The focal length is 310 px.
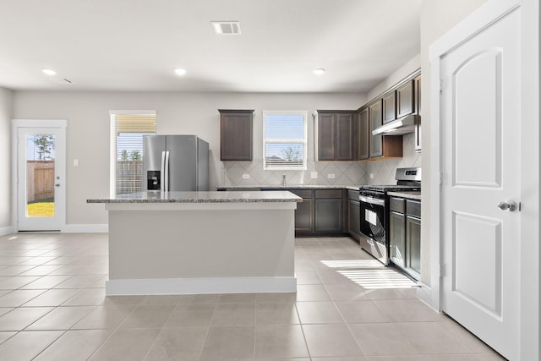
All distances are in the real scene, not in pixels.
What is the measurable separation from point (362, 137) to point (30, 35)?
4.70 m

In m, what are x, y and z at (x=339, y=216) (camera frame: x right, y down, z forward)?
(1.16, 0.60, 5.25)

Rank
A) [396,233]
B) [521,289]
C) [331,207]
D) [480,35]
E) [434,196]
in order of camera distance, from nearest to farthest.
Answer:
[521,289] < [480,35] < [434,196] < [396,233] < [331,207]

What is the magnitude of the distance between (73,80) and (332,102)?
4.45m

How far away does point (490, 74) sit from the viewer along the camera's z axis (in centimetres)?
186

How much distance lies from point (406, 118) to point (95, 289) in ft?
11.8

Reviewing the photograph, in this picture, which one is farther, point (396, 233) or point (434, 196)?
point (396, 233)

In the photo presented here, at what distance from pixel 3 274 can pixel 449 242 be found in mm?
4317

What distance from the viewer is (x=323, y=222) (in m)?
5.24

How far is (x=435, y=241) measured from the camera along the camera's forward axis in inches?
93.8

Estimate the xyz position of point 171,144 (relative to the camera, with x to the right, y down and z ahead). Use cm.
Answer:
(-151, -55, 472)

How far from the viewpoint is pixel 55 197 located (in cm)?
579

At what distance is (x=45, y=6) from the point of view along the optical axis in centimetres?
288

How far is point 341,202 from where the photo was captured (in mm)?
5250

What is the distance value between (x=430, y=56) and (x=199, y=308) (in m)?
2.70

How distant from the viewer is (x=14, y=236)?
5.41 m

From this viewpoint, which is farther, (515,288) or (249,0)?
(249,0)

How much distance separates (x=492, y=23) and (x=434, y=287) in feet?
6.03

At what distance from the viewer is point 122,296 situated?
2.70 m

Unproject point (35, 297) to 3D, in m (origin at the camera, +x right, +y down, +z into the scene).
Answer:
(-2.05, 1.01, 2.71)

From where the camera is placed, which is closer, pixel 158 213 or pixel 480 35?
pixel 480 35

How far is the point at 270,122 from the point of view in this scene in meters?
5.83

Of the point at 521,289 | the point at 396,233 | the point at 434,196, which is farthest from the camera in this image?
the point at 396,233
